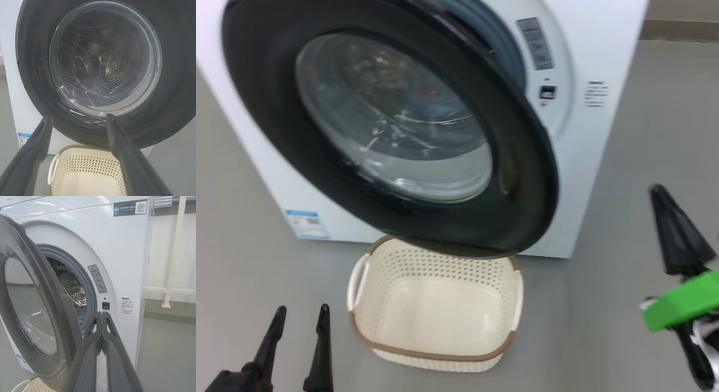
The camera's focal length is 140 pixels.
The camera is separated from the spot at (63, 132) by 44 cm.
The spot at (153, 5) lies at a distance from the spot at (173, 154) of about 70 cm.
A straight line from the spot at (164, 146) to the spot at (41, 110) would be 67 cm long.
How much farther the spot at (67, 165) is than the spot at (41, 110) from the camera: 10 cm.
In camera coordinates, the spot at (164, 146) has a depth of 77 cm.
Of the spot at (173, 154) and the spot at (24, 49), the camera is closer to the spot at (24, 49).
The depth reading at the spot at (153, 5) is 31 cm.
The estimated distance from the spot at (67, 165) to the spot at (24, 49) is 44 cm.
